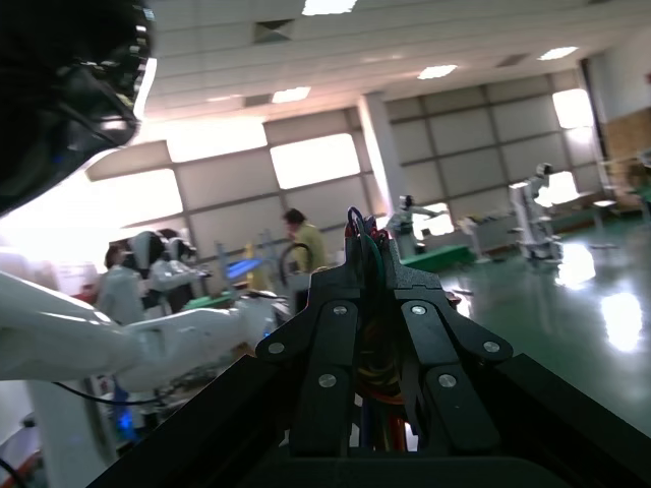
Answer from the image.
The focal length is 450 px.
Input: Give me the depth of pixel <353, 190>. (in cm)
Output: The camera is 813.2 cm from pixel <353, 190>.
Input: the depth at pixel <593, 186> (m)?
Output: Close to 8.917 m.
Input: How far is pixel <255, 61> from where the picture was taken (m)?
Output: Estimated at 5.451 m.
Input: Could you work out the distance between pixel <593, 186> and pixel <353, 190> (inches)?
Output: ~199.7 in
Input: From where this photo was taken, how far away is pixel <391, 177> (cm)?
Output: Maybe 778.1 cm.
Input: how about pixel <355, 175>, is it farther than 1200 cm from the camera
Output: no
